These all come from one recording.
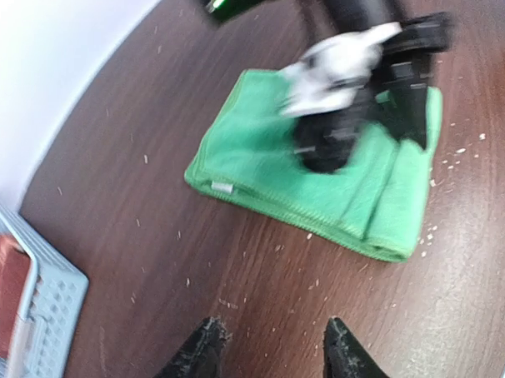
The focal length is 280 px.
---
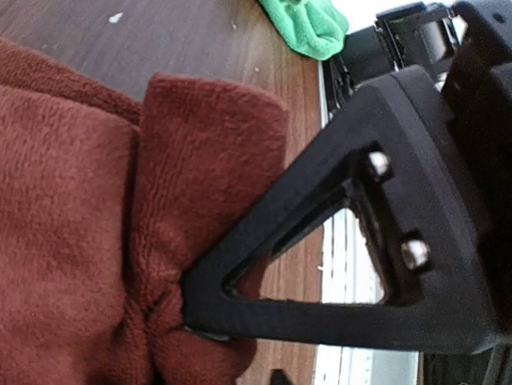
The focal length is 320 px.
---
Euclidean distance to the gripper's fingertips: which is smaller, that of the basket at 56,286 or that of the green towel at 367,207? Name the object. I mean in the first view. the green towel
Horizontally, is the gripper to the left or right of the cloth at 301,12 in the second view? left
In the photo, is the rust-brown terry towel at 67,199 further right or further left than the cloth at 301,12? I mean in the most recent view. left
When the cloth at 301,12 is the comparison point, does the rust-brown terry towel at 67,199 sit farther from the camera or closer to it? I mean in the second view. closer
